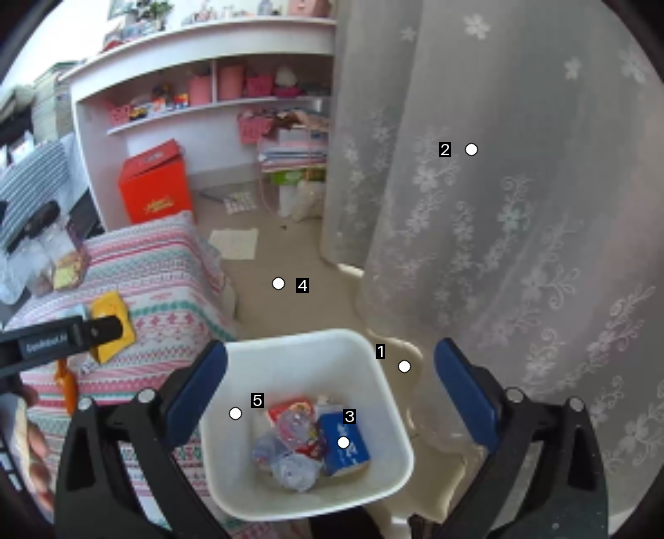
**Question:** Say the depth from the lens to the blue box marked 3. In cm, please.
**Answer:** 34 centimeters

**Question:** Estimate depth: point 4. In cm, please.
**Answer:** 73 centimeters

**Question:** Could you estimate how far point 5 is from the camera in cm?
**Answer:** 34 centimeters

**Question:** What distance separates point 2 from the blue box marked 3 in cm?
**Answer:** 47 centimeters

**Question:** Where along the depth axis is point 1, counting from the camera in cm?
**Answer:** 58 centimeters

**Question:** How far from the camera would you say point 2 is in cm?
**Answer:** 28 centimeters

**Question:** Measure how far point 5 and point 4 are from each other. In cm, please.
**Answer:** 44 centimeters

